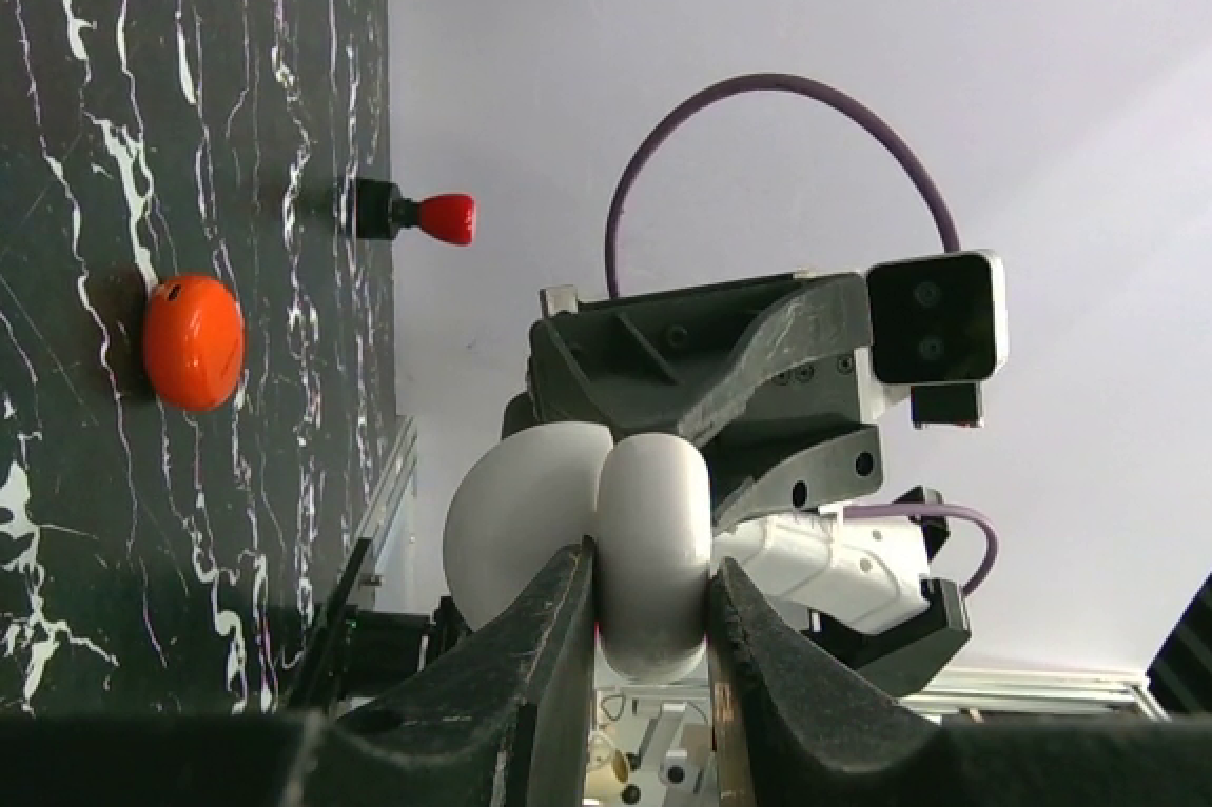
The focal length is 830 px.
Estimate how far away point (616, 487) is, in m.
0.139
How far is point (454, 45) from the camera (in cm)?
63.9
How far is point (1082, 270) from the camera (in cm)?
75.7
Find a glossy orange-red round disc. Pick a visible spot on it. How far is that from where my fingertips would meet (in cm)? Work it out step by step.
Where the fingertips would meet: at (649, 564), depth: about 14.9 cm
Glossy orange-red round disc: at (194, 317), depth: about 28.6 cm
Forward = object depth - fingertip depth = 28.6 - 14.9 = 13.7 cm
Right of the fingertips: about -16.0 cm
Down from the fingertips: about -6.8 cm
Distance = sqrt(forward^2 + right^2 + down^2) = sqrt(13.7^2 + (-16.0)^2 + (-6.8)^2) = 22.1 cm
